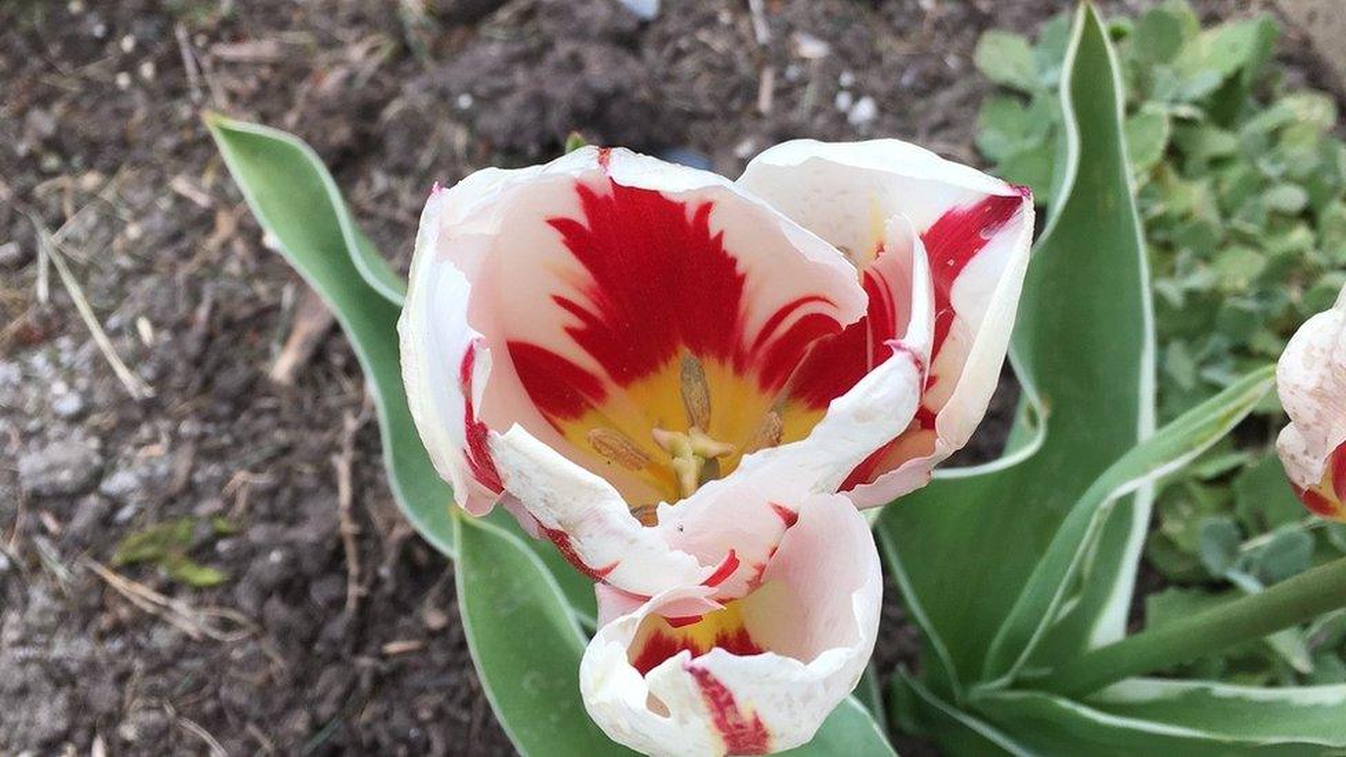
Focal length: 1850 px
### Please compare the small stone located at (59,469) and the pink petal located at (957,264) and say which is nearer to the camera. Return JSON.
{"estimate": "pink petal"}

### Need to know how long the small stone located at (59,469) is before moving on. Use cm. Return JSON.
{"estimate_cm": 2.2}

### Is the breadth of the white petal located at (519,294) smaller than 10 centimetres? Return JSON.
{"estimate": true}

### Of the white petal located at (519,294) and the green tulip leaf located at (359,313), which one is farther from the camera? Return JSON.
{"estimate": "green tulip leaf"}

